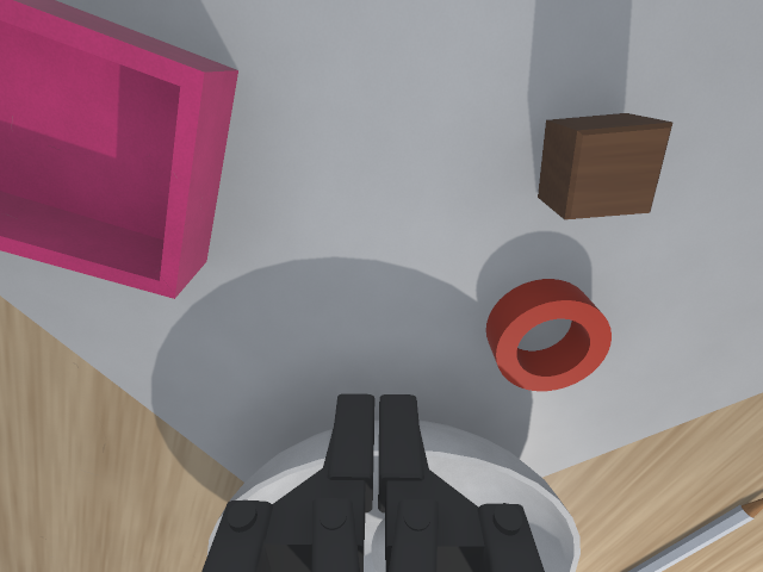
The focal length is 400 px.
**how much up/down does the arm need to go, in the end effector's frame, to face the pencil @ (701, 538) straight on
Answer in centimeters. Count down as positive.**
21.5

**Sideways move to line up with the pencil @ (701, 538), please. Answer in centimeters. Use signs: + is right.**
21.9

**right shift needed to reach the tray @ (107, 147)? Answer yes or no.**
No.

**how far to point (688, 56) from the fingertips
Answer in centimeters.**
16.1

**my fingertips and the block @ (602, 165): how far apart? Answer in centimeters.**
10.5

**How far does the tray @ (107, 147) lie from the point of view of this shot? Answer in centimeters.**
15.0

